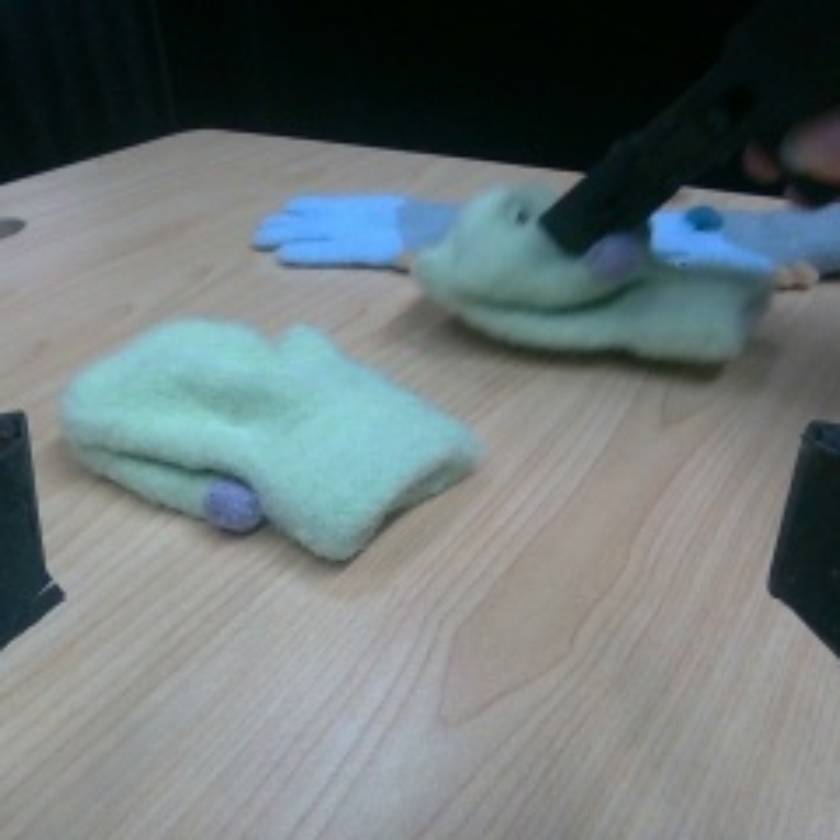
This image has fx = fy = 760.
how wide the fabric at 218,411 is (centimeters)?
roughly 11.2 cm

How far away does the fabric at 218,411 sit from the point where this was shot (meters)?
Around 0.221 m.

